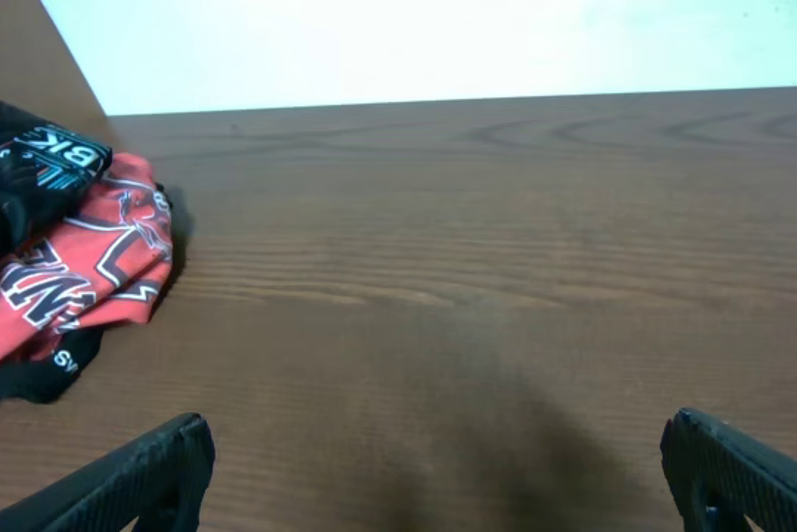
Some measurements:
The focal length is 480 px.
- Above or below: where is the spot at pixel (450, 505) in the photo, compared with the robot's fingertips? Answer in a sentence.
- The spot at pixel (450, 505) appears below the robot's fingertips in the photo.
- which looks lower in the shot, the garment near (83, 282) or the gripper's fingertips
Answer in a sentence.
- The gripper's fingertips are lower in the shot.
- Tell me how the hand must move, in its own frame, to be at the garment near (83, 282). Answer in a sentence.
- It's 0.230 m left, 0.072 m down and 0.200 m forward in the gripper's frame.
